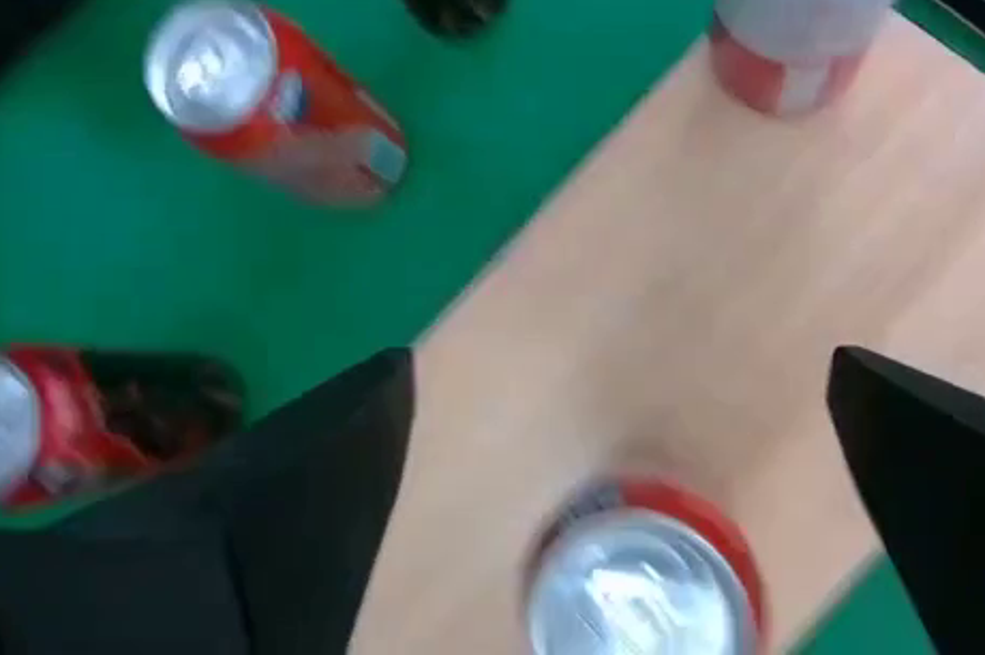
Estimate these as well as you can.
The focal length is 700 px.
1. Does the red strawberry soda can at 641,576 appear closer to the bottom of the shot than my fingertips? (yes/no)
yes
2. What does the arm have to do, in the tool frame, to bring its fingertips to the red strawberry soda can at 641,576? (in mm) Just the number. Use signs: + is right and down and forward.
[+10, +101, +64]
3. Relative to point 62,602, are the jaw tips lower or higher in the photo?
higher
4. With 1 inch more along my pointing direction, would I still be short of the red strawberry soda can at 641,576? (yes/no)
yes
